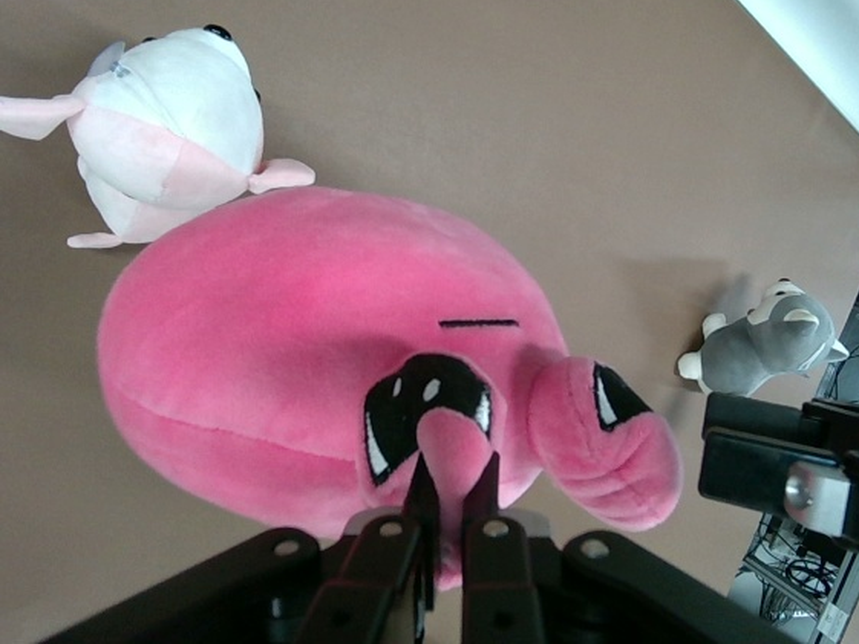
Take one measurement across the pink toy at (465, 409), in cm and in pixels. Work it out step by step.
Actual size ~ 19.2 cm
Edge pixels: (118, 280), (679, 489)
Size in the image = sqrt((679 - 118)**2 + (489 - 280)**2) = 599 px
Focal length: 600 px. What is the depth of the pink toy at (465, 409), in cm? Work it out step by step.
Depth = focal length * actual size / size in the image = 600 * 19.2 / 599 = 19.2 cm
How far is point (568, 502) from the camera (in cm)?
80.8
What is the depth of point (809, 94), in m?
0.89
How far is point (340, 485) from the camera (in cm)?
17.7
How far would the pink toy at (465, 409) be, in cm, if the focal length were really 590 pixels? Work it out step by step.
Depth = focal length * actual size / size in the image = 590 * 19.2 / 599 = 18.9 cm
